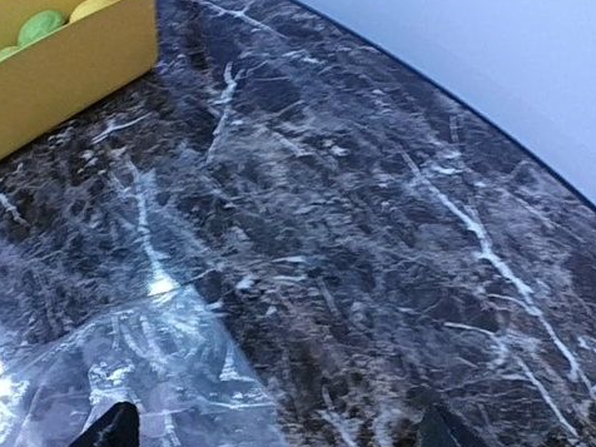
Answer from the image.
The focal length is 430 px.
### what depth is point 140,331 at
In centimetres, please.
~30.0 cm

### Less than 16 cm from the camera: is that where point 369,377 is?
no

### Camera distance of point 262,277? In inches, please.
~13.1 in

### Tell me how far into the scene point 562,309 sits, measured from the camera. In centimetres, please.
~31.9 cm

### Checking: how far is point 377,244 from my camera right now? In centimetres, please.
~35.2 cm

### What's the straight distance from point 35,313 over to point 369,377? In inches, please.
~10.5 in

